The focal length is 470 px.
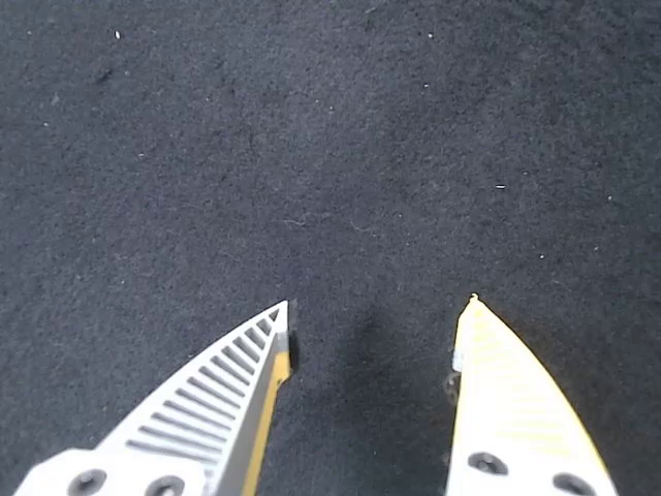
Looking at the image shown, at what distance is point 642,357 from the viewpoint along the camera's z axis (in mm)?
133

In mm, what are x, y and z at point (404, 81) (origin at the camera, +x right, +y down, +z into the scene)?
(28, -53, 157)

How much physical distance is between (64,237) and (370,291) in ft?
0.338

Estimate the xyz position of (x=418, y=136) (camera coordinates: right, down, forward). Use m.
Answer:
(0.032, -0.034, 0.153)

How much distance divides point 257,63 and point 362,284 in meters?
0.085

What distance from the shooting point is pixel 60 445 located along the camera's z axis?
14.4 cm

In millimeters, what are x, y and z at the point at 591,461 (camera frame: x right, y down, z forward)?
(40, 32, 69)

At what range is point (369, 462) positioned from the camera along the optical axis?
13.5 centimetres

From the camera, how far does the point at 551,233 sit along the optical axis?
0.143 m

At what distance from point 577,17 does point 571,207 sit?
0.215 ft

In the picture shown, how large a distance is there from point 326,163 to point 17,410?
0.412 feet

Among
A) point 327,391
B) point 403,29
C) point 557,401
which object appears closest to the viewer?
point 557,401

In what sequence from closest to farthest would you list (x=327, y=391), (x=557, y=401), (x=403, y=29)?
(x=557, y=401) < (x=327, y=391) < (x=403, y=29)

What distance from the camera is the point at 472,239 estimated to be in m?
0.144

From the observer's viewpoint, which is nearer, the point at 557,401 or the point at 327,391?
the point at 557,401

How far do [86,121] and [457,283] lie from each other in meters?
0.137

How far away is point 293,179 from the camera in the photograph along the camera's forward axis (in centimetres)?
15.4

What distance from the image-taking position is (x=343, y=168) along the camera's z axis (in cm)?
15.3

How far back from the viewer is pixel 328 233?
0.489 feet

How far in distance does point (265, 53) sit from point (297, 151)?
0.126 ft

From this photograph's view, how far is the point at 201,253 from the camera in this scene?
15.2cm

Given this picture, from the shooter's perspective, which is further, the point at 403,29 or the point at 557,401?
the point at 403,29
